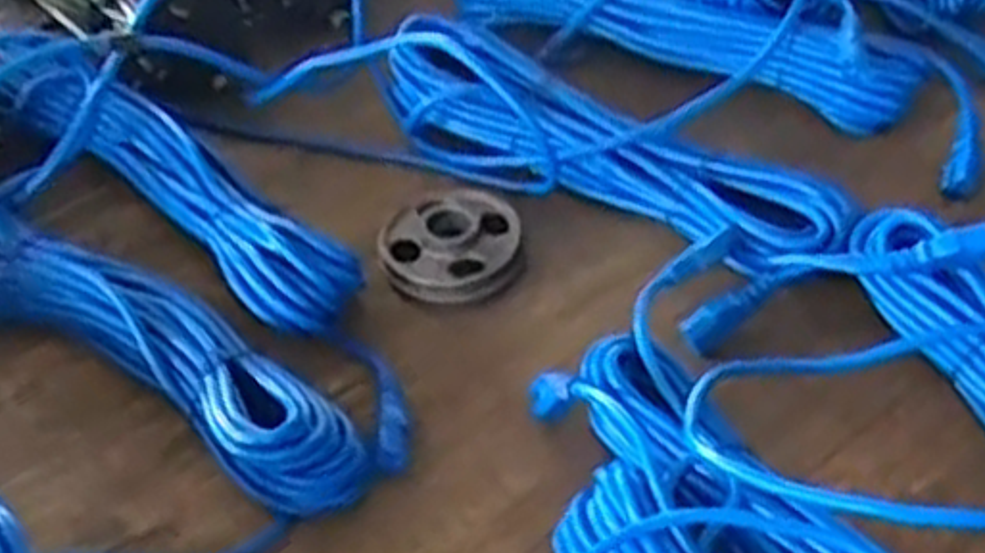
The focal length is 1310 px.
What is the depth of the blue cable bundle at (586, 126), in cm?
86.3
